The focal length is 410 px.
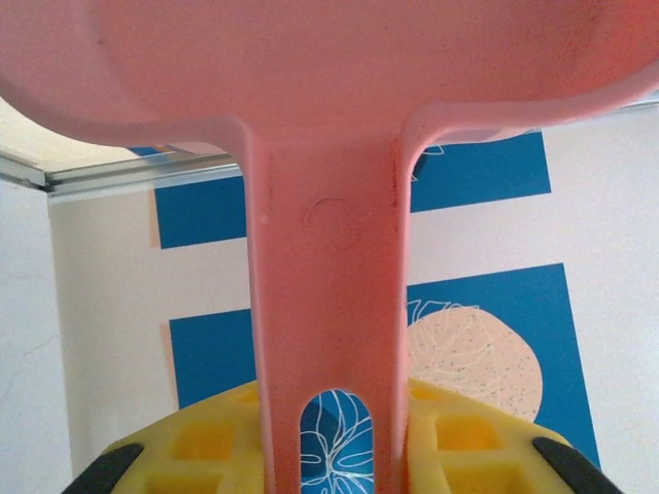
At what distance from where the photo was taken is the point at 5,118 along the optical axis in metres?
0.43

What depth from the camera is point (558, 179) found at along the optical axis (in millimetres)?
624

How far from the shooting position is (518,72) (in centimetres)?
9.4

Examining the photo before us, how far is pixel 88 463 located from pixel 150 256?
1.074 feet

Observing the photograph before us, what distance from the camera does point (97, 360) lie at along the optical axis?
62.2 centimetres

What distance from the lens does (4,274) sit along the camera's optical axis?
1.585 ft

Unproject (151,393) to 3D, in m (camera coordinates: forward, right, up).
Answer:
(0.618, -0.274, -0.226)

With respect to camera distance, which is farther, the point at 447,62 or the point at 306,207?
the point at 447,62

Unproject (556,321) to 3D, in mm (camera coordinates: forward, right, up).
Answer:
(611, 344, -114)

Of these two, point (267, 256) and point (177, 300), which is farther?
point (177, 300)

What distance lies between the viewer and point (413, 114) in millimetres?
63

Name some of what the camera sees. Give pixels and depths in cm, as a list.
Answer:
- dustpan handle (330, 288): 7.3 cm

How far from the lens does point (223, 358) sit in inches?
24.52

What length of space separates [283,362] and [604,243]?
694mm

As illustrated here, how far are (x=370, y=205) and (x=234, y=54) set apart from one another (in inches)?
2.30

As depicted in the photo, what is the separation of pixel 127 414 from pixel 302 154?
26.82 inches

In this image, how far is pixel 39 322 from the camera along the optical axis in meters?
0.53

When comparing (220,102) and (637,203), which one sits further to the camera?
(637,203)
